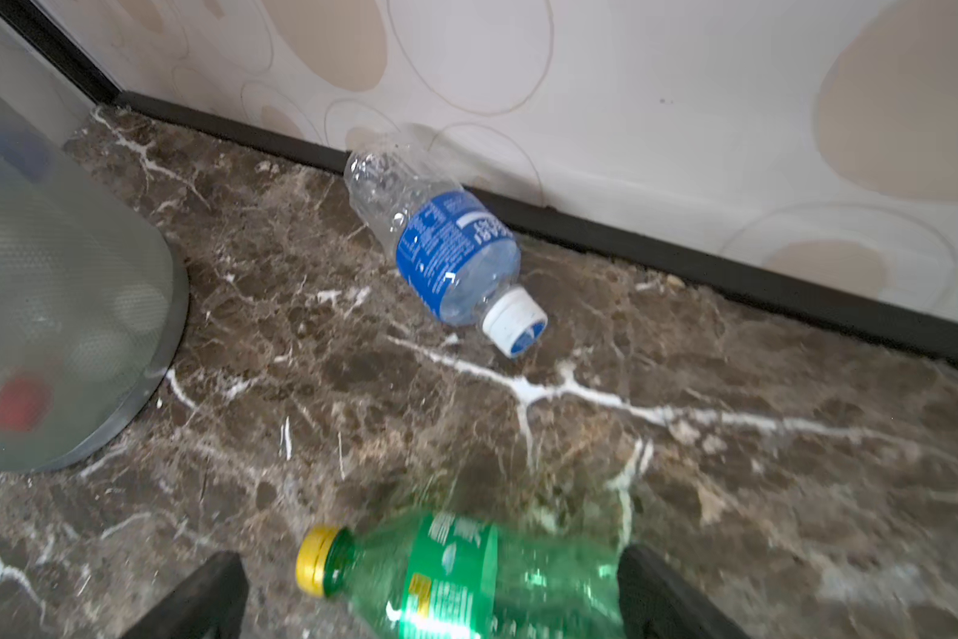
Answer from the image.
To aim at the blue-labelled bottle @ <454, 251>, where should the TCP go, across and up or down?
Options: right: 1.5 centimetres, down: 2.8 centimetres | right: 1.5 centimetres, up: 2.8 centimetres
right: 1.5 centimetres, up: 2.8 centimetres

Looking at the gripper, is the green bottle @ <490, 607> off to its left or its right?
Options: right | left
right

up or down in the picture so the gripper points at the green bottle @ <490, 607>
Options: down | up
down

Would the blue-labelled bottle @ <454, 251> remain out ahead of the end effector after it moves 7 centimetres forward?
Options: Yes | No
Yes

